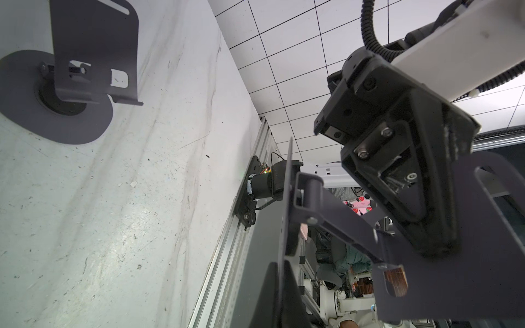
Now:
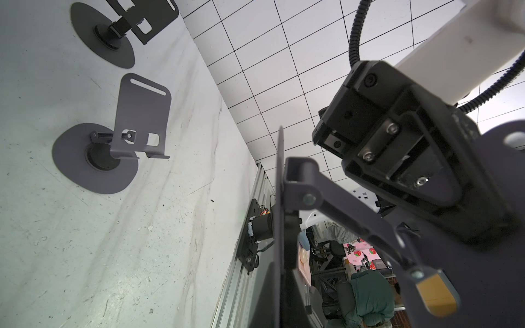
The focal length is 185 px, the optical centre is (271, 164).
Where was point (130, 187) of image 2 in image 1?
[103, 137]
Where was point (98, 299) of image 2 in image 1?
[75, 257]
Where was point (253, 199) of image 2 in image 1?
[254, 156]
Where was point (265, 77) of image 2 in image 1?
[275, 8]
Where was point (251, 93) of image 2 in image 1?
[256, 30]
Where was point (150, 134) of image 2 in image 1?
[114, 71]
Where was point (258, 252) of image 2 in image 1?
[256, 210]
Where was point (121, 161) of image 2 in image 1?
[87, 105]
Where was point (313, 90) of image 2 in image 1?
[332, 29]
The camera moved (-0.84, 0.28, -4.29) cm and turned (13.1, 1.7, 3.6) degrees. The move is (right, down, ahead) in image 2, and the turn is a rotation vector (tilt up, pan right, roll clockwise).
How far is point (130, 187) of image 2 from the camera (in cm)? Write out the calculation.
Match in image 1: (103, 137)
Lens distortion: small
Without the rotation = (103, 137) rotated by (-13.1, -1.7, -3.6) degrees = (93, 190)
Shift in x = 93 - 130 = -37 px
Pixels from centre = 93 - 271 = -178 px
Depth = (focal length · move right - pixels from centre · move ahead) / shift = (185 · (-0.84) - (-178) · (-4.29)) / (-37) = (-155.4 - 763.62) / (-37) = -919.02 / (-37) = 24.8 cm
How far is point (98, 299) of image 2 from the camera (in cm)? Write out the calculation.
Match in image 1: (75, 257)
Lens distortion: small, but non-square pixels can throw off triangulation
Estimated depth ≈ 18.9 cm
